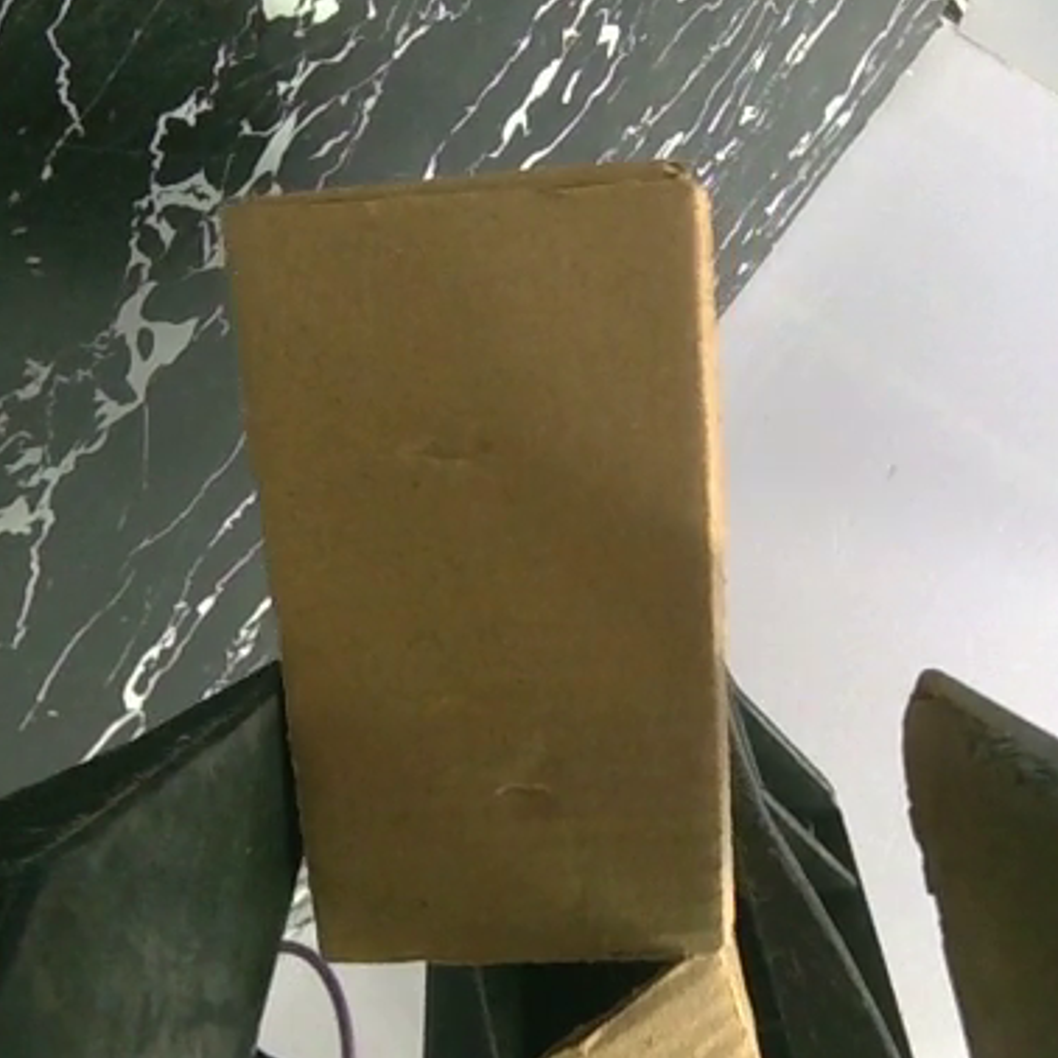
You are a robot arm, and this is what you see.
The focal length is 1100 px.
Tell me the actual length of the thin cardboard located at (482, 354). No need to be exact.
I make the thin cardboard located at (482, 354) about 89 mm.
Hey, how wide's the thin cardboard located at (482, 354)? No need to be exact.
It's about 49 mm across.
